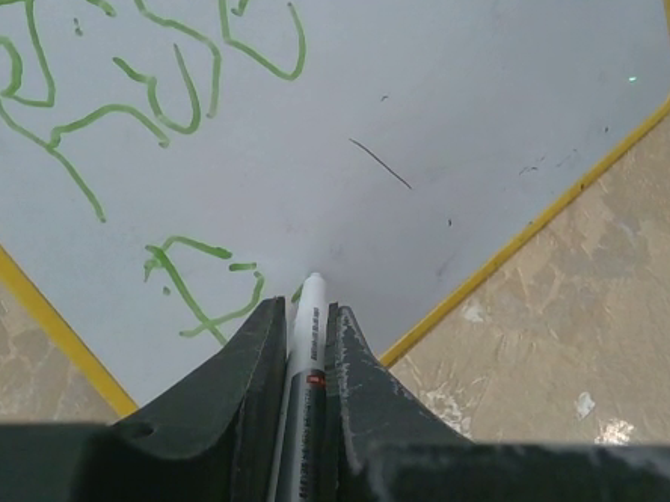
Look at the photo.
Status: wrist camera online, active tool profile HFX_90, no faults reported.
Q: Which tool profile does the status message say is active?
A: The active tool profile is HFX_90.
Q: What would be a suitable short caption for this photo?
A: A robot gripper holds a marker over a whiteboard with green writing on it.
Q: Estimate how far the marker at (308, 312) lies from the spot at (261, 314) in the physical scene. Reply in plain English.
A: Best guess: 21 mm.
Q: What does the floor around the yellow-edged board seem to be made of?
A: Stone or stone-like tile
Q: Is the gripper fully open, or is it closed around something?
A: The gripper is closed around a pen-like object.
